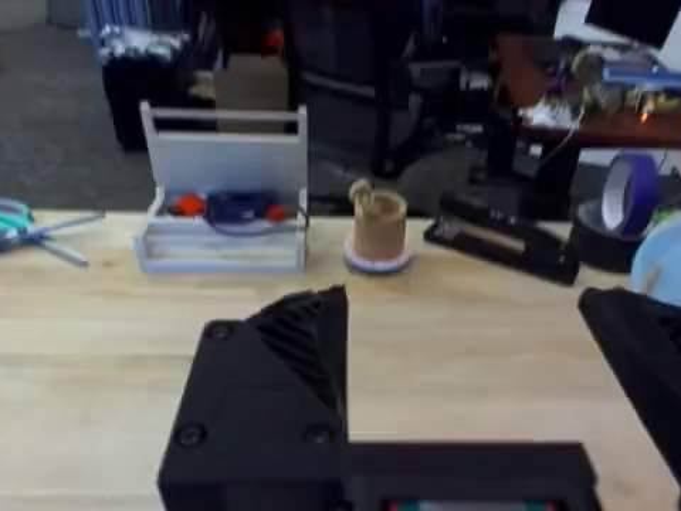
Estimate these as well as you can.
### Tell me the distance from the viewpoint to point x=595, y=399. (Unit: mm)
438 mm.

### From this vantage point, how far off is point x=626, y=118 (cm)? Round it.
149 cm.

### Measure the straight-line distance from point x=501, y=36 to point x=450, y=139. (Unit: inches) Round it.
36 in.

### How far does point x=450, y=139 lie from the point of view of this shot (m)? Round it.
3.42 m.

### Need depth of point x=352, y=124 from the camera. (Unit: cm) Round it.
196 cm.

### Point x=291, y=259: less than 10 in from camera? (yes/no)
No.

